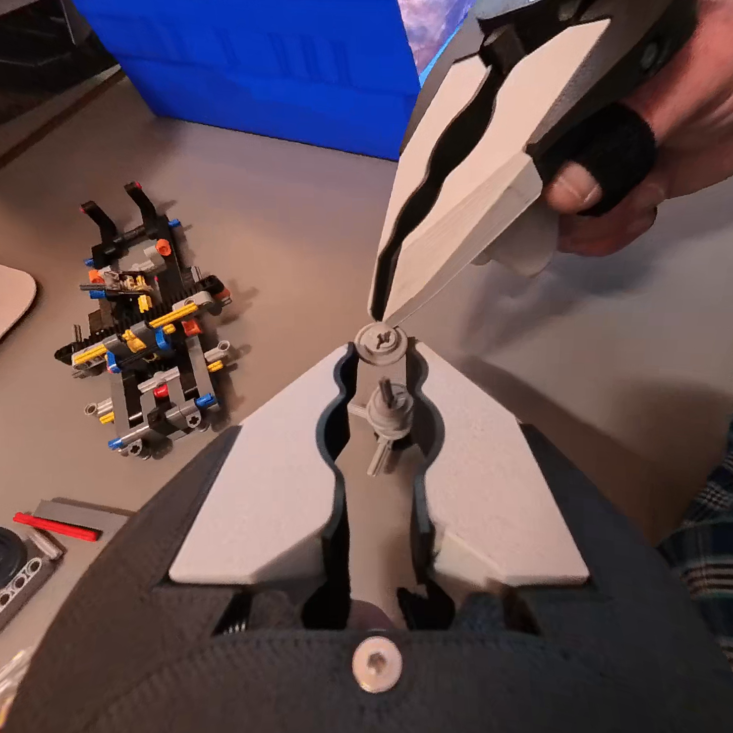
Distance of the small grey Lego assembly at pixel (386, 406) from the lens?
roughly 16.4 cm
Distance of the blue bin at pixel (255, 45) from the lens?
roughly 28.1 cm
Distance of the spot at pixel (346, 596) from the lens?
roughly 16.4 cm
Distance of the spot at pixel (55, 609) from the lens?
roughly 17.9 cm
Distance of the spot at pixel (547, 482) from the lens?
roughly 7.6 cm
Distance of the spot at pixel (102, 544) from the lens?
roughly 19.2 cm
